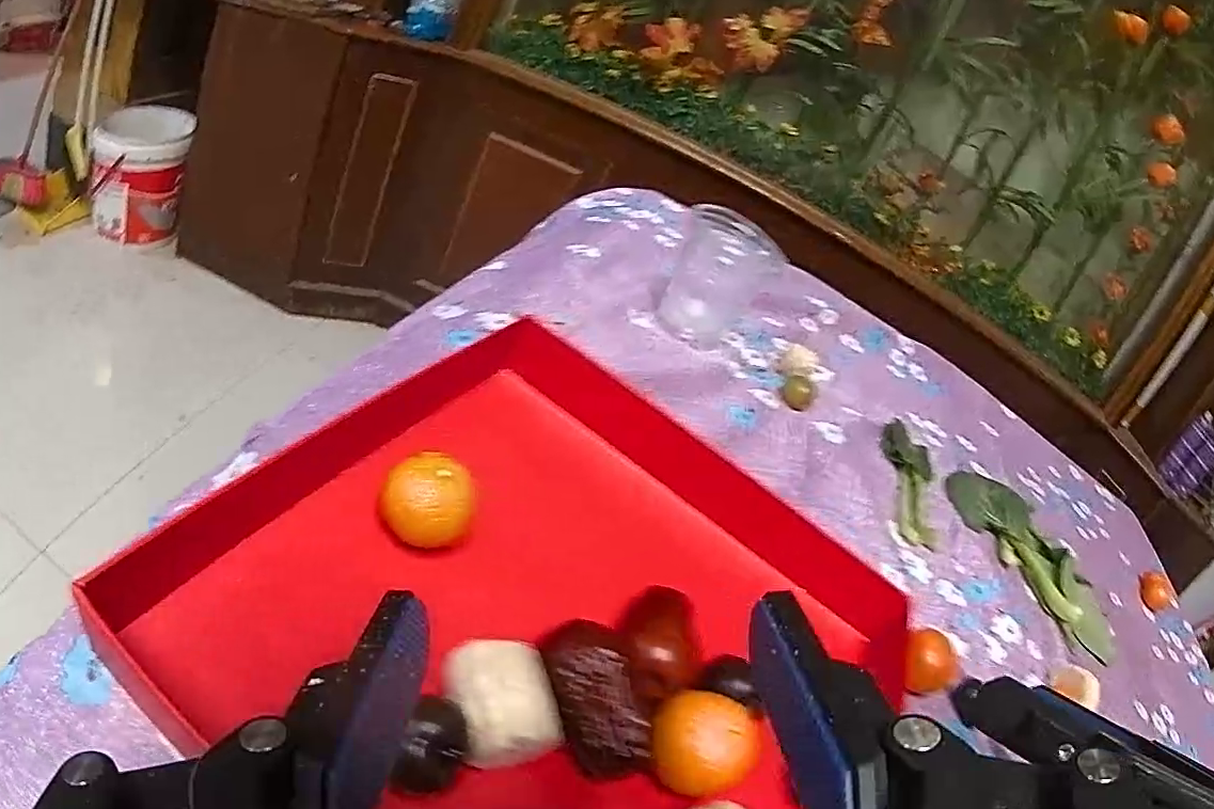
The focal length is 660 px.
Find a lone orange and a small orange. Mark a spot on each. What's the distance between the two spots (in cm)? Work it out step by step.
Lone orange: at (428, 500), depth ≈ 20.9 cm
Small orange: at (930, 660), depth ≈ 27.2 cm
Gap across the image ≈ 23.3 cm
Depth gap = 27.2 - 20.9 = 6.3 cm
Total distance = sqrt(gap across the image^2 + depth gap^2) = sqrt(23.3^2 + 6.3^2) = 24.1 cm
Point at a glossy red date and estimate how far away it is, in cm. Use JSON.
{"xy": [663, 638], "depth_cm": 20.8}
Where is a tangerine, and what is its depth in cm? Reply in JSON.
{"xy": [706, 743], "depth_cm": 18.2}
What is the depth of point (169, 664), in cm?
14.8
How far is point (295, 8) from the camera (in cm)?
108.3
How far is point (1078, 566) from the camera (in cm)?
50.0
